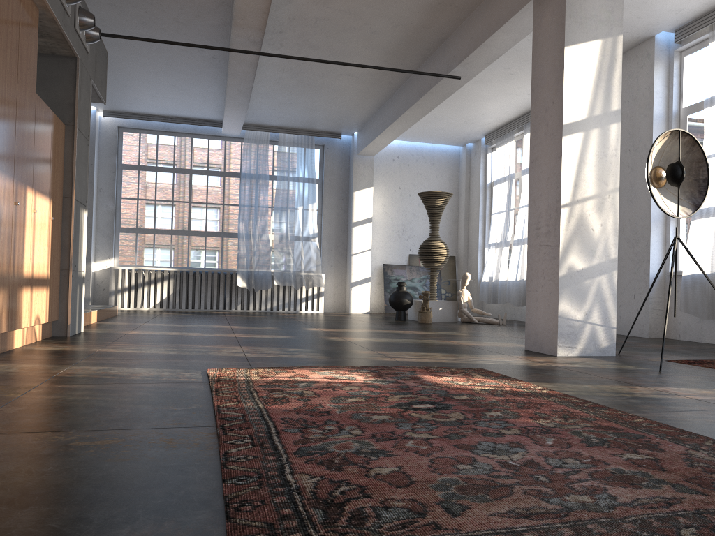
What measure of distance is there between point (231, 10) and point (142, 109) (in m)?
5.56

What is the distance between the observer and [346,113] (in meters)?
12.1

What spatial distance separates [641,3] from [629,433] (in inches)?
258

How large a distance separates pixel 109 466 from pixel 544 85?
5.09 meters

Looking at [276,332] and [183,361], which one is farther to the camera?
[276,332]

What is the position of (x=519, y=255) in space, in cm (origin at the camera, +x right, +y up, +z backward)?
(257, 49, -1177)

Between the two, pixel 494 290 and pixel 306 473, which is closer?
pixel 306 473

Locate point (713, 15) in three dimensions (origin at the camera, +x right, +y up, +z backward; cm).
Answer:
(392, 317, -735)

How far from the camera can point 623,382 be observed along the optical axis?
3.84m

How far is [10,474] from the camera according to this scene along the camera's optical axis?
169cm

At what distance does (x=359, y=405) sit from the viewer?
2.76 m

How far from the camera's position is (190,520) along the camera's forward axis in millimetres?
1392

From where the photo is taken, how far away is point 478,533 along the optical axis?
1.35m

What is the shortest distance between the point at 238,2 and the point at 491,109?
6.25 metres

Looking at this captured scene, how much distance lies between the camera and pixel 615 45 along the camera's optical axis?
552 cm

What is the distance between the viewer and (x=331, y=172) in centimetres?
1388

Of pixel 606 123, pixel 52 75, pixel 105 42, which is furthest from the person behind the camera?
pixel 105 42

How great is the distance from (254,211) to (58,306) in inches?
299

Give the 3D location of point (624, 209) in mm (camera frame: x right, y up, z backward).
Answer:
(3350, 1009, -8605)

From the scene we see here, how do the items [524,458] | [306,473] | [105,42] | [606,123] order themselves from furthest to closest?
1. [105,42]
2. [606,123]
3. [524,458]
4. [306,473]

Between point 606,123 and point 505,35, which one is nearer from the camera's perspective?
point 606,123

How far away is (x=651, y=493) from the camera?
1647mm

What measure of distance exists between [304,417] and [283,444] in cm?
42
